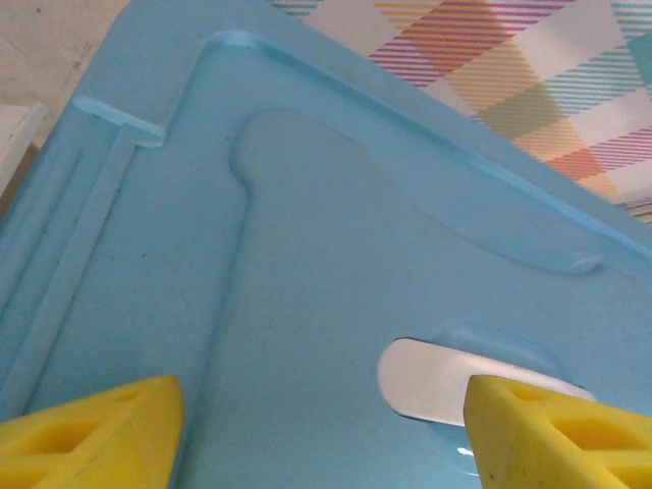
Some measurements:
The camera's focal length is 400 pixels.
Operator: How far from pixel (544, 67) is pixel (40, 31) (inches)? Roughly is fine.
Robot: 20 inches
Operator: Please report the distance between the lens and pixel (197, 88). [inches] Roughly is fine.
Robot: 5 inches
Operator: What's the distance to pixel (40, 31) from the camera position (inches)? Roughly is fine.
Robot: 10 inches
Operator: At what distance from the camera does pixel (129, 193) appear (inches)? Roughly is fine.
Robot: 5 inches
